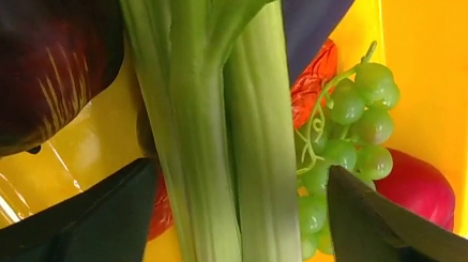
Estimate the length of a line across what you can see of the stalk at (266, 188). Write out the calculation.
Physical size ≈ 1.9 cm
Edge pixels: (237, 191), (296, 187)
Size in pixels = √((296 − 237)² + (191 − 187)²) = 59 px
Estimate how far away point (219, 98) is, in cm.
12.5
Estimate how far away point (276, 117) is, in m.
0.128
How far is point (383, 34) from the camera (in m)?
0.236
